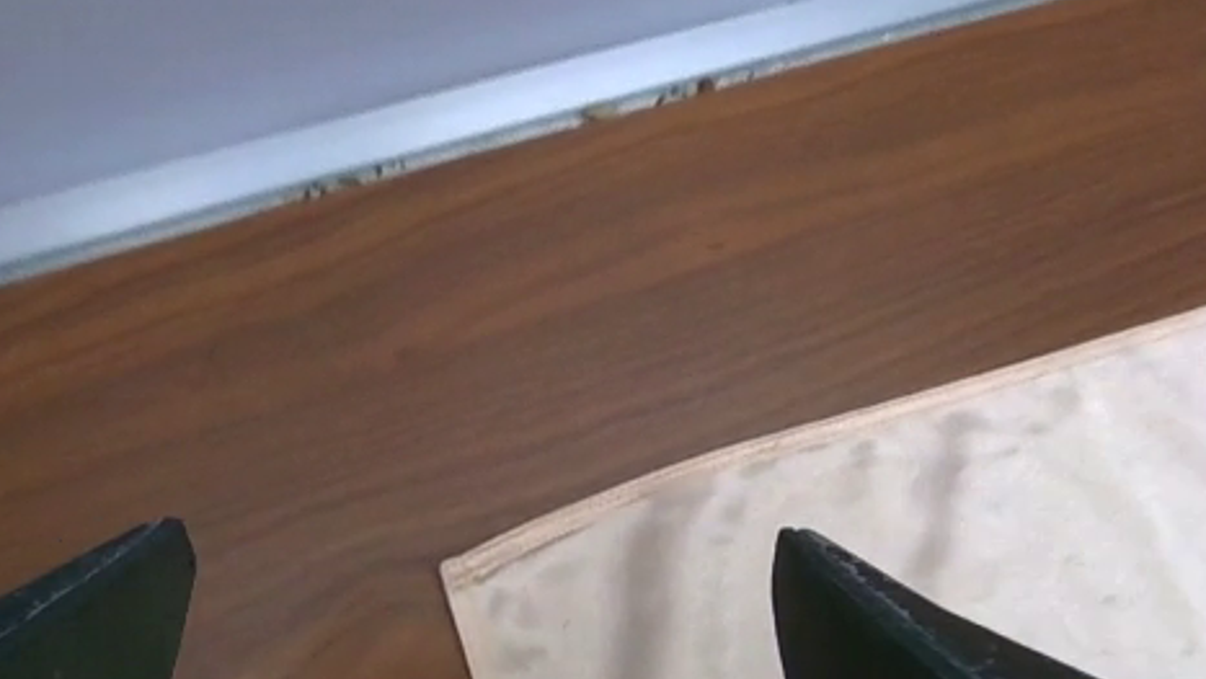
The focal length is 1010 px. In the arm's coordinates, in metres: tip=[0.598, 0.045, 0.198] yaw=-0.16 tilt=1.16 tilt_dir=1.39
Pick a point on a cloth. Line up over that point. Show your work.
Cloth: at (1122, 499)
Spot straight below the gripper: (467, 637)
Error right in the picture ≈ 0.226 m
Error up in the picture ≈ 0.048 m
Picture right, in the arm's axes = (cos(yaw), sin(yaw)) = (cos(-0.16), sin(-0.16)) = (0.987, -0.159)
Picture up, in the arm's axes = (-sin(yaw), cos(yaw)) = (0.159, 0.987)
Move = error right × picture right + error up × picture up = 0.226 × (0.987, -0.159) + 0.048 × (0.159, 0.987) = (0.231, 0.011) m
Target = tip + move = (0.598, 0.045) + (0.231, 0.011) = (0.829, 0.056) m
Distance to move = √(0.231² + 0.011²) = 0.231 m
Lined up already (within 0.02 m)? 0.231 ≥ 0.02, so no
